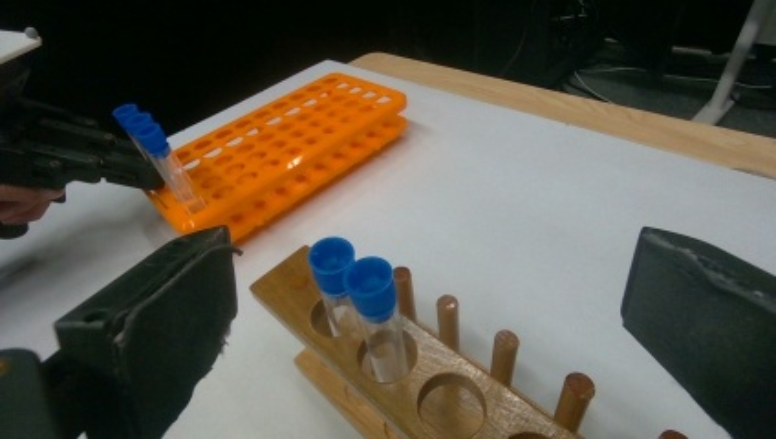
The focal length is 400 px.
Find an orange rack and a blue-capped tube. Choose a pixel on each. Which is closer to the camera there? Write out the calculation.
Orange rack: pixel (260, 163), depth ≈ 34.1 cm
Blue-capped tube: pixel (370, 288), depth ≈ 13.2 cm
Comparison: 13.2 < 34.1
Answer: blue-capped tube
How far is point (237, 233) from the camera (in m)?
0.321
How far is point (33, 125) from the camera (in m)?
0.295
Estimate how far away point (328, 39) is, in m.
1.396
